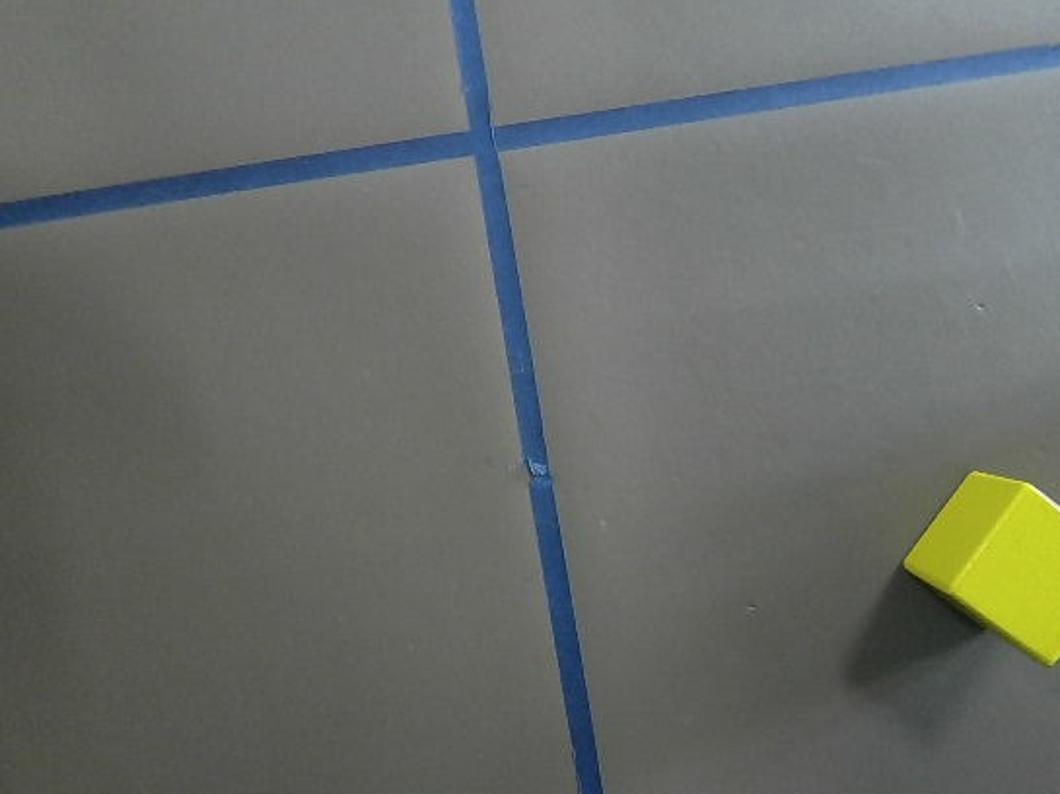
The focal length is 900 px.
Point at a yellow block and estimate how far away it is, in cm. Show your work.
Pixel: (1016, 567)
Edges: (976, 617), (1057, 506)
Size in pixels = sqrt((1057 - 976)^2 + (617 - 506)^2) = 137 px
Physical size ≈ 5.0 cm
Depth = focal length * physical size / size in pixels = 900 * 5.0 / 137 = 32.8 cm
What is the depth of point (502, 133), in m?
0.36
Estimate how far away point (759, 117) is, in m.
0.36
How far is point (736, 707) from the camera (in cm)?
37.4
